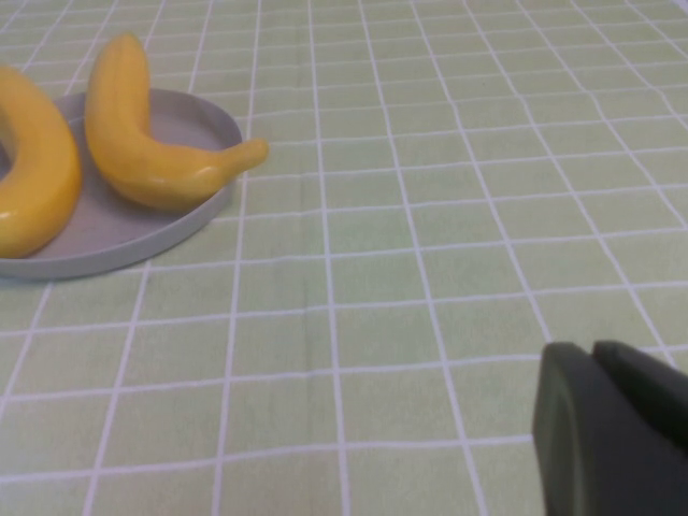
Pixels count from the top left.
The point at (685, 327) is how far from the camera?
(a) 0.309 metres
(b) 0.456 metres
(a) 0.309 metres
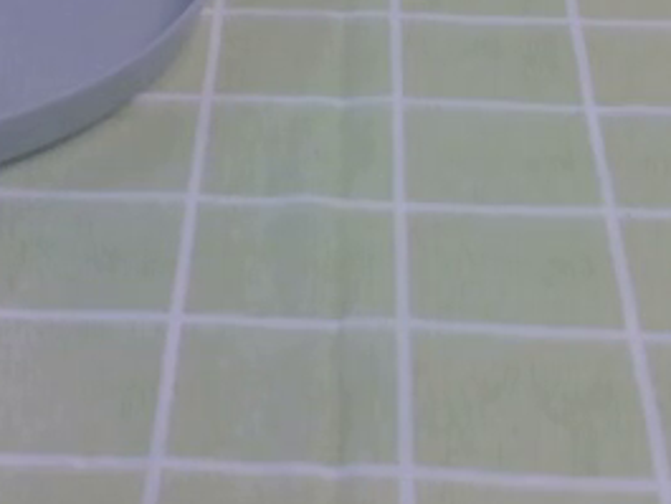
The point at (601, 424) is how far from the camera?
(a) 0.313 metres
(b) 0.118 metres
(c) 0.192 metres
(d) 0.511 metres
(a) 0.313 metres
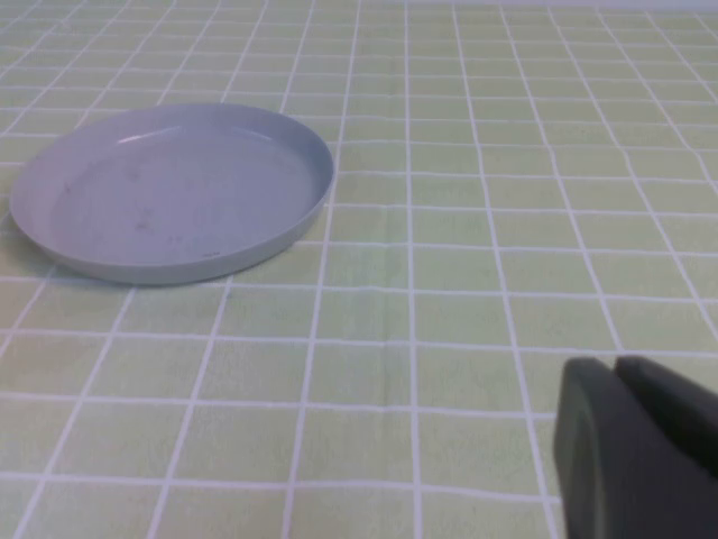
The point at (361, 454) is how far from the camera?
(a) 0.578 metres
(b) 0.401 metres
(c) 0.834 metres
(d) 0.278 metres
(d) 0.278 metres
